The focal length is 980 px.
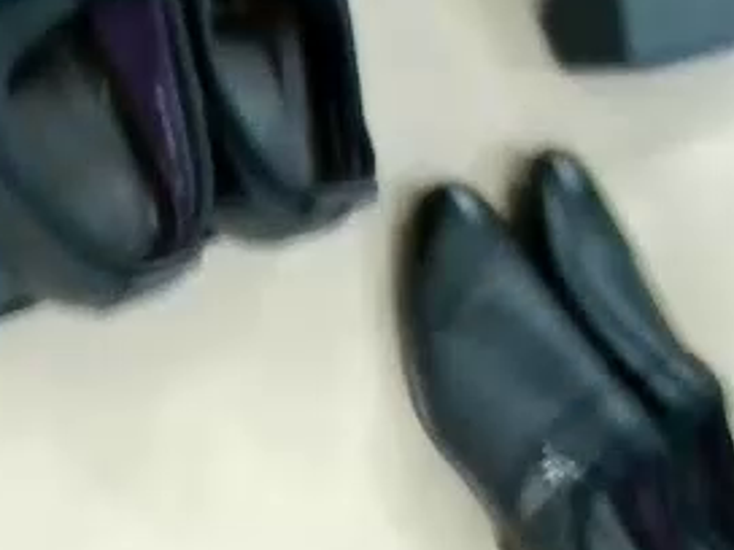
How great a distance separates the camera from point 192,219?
0.322 m

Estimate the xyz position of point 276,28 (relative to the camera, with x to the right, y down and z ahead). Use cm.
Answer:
(-3.0, -8.8, 34.0)

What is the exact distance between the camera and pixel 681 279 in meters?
0.648

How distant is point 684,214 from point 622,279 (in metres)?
0.144

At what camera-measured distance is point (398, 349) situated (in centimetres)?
52.6

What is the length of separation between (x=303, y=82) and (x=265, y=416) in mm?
195

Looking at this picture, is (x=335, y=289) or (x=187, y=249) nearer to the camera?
(x=187, y=249)

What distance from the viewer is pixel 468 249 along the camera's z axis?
1.679 ft

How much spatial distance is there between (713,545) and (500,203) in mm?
231

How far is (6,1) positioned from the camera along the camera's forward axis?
28.2cm

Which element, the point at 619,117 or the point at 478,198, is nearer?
the point at 478,198

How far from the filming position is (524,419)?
0.494 metres

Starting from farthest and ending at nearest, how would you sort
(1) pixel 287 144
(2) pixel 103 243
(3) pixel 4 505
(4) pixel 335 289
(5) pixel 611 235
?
(5) pixel 611 235 > (4) pixel 335 289 > (3) pixel 4 505 > (1) pixel 287 144 > (2) pixel 103 243

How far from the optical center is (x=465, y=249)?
51.1 centimetres

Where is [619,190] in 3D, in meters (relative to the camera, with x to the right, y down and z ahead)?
(0.165, -0.057, 0.628)

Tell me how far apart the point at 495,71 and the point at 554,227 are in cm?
10.9

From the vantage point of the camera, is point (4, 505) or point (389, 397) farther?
point (389, 397)

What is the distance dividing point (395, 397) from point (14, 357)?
0.203m

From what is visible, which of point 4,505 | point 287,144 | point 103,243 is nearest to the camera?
point 103,243

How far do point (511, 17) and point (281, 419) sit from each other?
294 mm

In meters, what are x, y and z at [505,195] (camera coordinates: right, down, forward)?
(0.083, -0.048, 0.578)

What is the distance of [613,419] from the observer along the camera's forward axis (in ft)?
1.586

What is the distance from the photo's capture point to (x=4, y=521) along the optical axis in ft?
1.340
